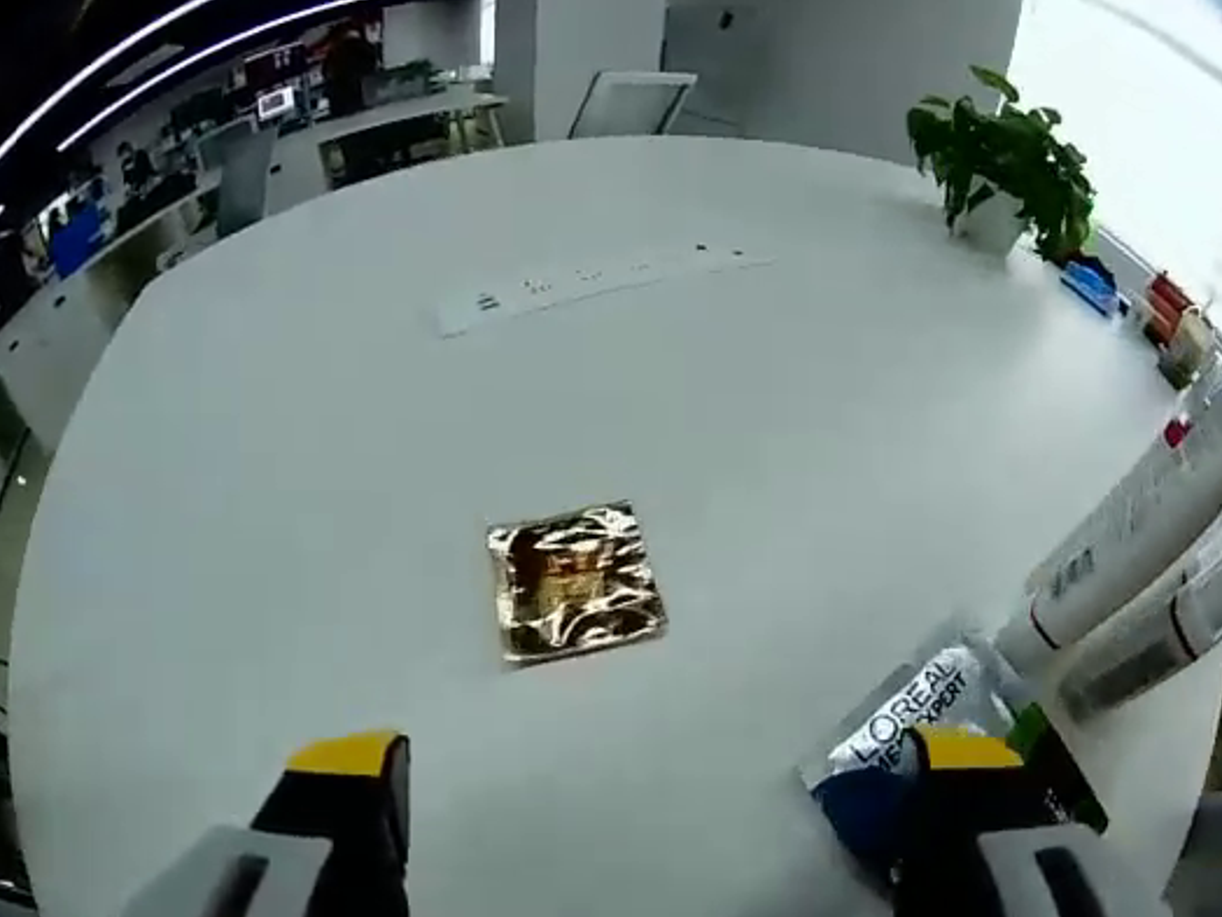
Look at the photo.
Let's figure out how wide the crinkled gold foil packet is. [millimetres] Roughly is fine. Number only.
64

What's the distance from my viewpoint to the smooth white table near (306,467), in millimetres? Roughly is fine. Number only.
221

